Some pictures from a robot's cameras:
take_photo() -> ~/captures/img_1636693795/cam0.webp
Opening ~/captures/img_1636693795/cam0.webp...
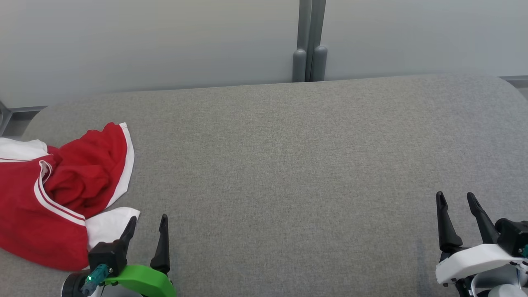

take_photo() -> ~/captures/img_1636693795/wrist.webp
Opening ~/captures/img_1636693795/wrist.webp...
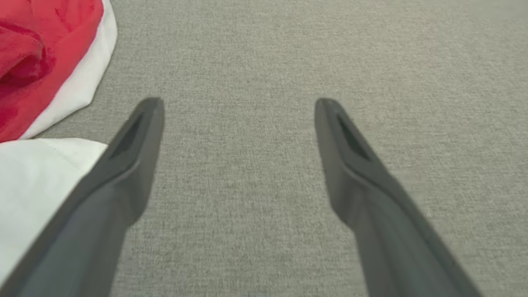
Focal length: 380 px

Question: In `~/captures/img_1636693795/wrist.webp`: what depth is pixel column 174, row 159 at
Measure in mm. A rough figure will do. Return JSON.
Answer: {"answer_mm": 212}

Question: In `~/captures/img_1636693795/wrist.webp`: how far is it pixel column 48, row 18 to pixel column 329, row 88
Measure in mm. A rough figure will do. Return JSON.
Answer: {"answer_mm": 202}

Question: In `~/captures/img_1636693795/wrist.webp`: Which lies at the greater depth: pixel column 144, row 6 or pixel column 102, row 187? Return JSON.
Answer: {"answer": "pixel column 144, row 6"}

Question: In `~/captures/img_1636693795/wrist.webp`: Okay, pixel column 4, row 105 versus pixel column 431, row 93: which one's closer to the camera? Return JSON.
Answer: {"answer": "pixel column 4, row 105"}

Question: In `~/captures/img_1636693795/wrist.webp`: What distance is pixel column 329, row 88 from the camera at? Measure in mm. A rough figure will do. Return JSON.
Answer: {"answer_mm": 268}

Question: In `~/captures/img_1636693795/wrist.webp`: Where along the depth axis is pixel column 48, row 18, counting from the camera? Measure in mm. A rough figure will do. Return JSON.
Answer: {"answer_mm": 234}

